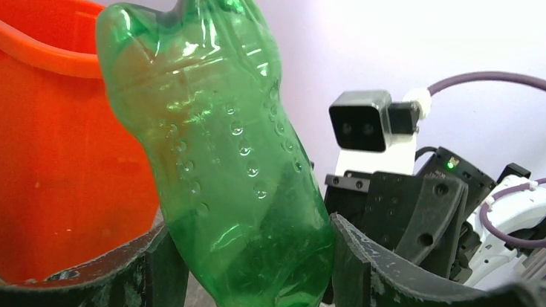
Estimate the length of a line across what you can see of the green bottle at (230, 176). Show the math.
Actual size ≈ 5.1 cm
Edges: (159, 198), (305, 154)
Size in the image = √((305 - 159)² + (198 - 154)²) = 152 px
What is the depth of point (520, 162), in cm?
63.8
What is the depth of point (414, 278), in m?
0.075
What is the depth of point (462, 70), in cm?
63.0
